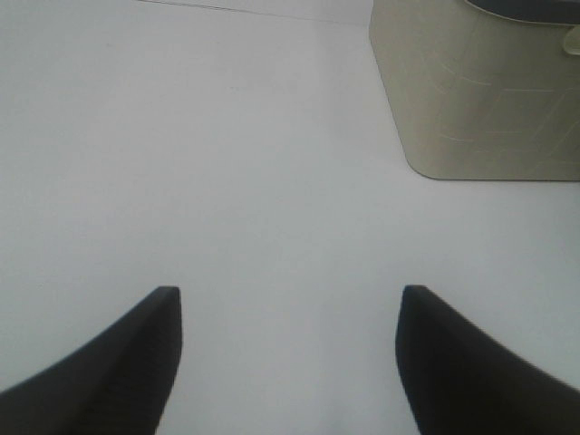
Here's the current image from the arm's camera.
Q: Advance the TCP 120 millimeters along its approach direction: would it remain short of the beige bin at (480, 101)? Write 1 for yes and 0 for no.
A: 1
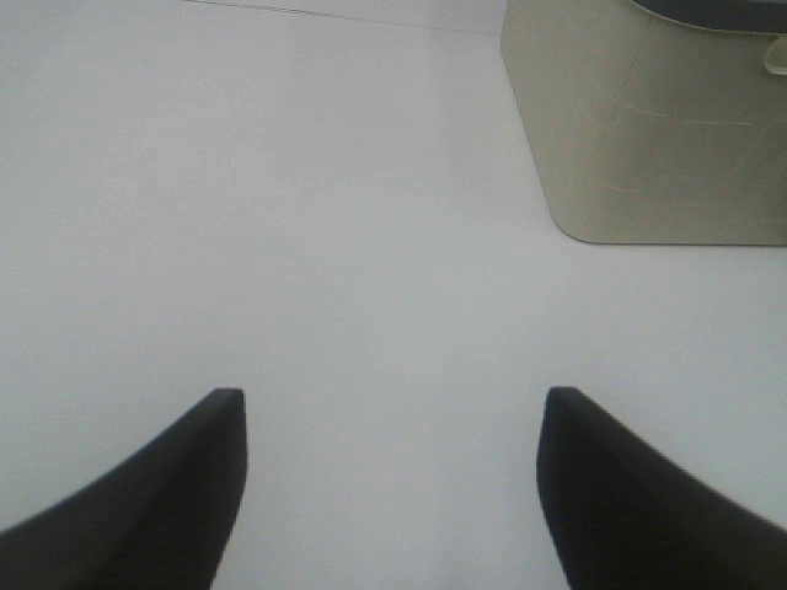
Q: Advance the TCP 200 millimeters along its approach direction: would it remain short of the beige container at (652, 137)? Write 1 for yes and 0 for no.
A: 1
